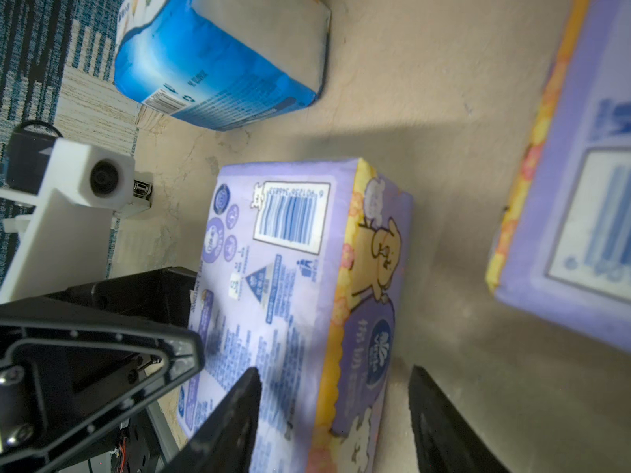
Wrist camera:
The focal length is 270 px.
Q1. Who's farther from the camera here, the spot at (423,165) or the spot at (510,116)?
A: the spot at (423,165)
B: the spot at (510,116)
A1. A: the spot at (423,165)

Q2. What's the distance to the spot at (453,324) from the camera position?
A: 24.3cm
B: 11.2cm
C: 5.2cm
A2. B: 11.2cm

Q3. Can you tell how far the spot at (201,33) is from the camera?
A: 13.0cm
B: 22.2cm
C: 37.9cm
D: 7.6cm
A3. A: 13.0cm

